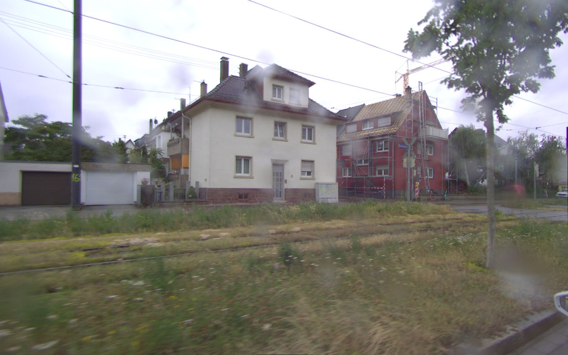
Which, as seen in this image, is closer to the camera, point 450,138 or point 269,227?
point 269,227

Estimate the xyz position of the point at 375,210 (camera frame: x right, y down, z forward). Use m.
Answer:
(4.50, 1.49, 14.63)

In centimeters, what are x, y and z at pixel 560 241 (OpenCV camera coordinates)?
(558, 120, 593)

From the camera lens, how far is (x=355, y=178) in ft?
118

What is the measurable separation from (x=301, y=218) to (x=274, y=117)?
1172 cm

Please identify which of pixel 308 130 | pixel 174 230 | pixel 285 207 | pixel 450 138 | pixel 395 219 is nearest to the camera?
pixel 174 230

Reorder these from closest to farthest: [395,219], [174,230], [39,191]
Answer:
[174,230]
[395,219]
[39,191]

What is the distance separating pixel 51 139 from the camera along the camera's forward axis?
2448 centimetres

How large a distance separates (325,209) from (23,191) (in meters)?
18.3

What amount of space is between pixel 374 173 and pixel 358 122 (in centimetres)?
674

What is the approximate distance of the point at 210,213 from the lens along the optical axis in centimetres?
1068

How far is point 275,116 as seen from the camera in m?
22.1

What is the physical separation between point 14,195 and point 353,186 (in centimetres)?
3063

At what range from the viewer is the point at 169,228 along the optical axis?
9.42m

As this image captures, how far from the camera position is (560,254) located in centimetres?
551

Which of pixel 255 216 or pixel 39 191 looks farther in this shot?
pixel 39 191

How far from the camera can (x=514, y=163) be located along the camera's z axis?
140 ft

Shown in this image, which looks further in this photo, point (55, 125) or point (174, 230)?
point (55, 125)

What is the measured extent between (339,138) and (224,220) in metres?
29.4

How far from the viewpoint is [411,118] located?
1248 inches

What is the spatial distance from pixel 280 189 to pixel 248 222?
11805 millimetres

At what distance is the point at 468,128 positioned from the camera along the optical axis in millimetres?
35929

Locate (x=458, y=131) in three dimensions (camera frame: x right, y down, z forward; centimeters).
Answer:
(2184, -587, 3694)
